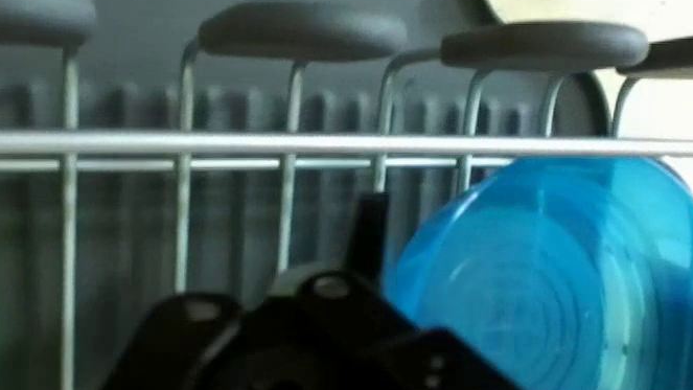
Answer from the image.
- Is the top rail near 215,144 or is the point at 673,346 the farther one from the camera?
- The point at 673,346.
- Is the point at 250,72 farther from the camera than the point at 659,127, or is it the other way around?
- The point at 659,127.
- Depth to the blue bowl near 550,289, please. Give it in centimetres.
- 27.2 centimeters.
